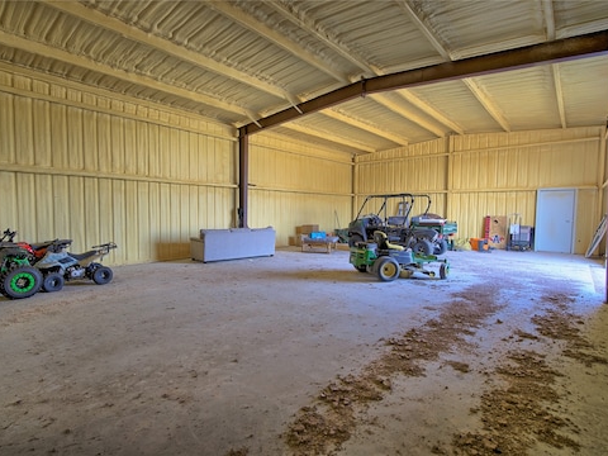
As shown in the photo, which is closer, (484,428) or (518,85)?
(484,428)

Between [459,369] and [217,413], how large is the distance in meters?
2.04

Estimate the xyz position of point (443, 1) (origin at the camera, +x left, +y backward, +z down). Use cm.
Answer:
(-207, -524, -338)

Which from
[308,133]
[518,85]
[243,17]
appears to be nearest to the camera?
[243,17]

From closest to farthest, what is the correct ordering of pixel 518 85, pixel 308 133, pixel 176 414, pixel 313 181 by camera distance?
pixel 176 414
pixel 518 85
pixel 308 133
pixel 313 181

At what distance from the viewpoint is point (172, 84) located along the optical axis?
7852 mm

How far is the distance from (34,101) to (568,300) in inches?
411

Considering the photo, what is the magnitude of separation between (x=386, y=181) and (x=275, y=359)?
46.5 feet

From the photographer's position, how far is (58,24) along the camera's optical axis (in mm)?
5298

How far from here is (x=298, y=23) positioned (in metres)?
5.53

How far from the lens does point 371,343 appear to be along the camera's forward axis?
137 inches

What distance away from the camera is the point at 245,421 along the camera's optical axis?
2.12 metres

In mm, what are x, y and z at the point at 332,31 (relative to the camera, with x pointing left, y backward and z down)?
(-478, -6001, -3470)

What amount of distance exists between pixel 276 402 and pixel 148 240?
774 cm

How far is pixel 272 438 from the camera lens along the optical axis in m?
1.96

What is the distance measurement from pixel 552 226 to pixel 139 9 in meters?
14.0

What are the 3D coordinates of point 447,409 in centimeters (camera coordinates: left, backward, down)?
(-95, -235, 122)

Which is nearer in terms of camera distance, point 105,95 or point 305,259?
point 105,95

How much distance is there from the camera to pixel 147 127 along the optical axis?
867 cm

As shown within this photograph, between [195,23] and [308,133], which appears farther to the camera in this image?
[308,133]

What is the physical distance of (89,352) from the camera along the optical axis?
3047mm

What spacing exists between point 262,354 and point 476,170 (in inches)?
531

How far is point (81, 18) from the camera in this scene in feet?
16.4
